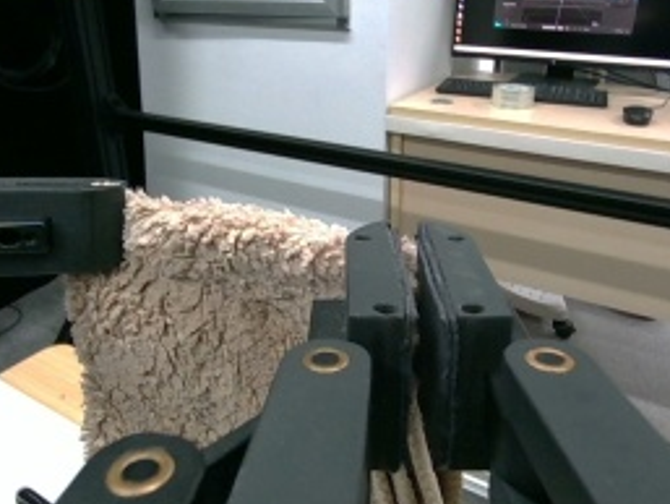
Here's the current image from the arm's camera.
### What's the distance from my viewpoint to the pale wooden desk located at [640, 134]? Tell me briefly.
Depth: 115.1cm.

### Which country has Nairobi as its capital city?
Kenya

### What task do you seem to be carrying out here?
I seem to be handling a piece of fluffy cloth, perhaps to fold or spread it.

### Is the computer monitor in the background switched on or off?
The monitor is switched on.

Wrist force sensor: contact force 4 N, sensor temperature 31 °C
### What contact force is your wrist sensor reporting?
The wrist sensor is reporting a contact force of 4 N.

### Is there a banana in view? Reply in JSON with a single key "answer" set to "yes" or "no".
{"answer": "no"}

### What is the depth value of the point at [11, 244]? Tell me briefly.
15.2cm, roughly.

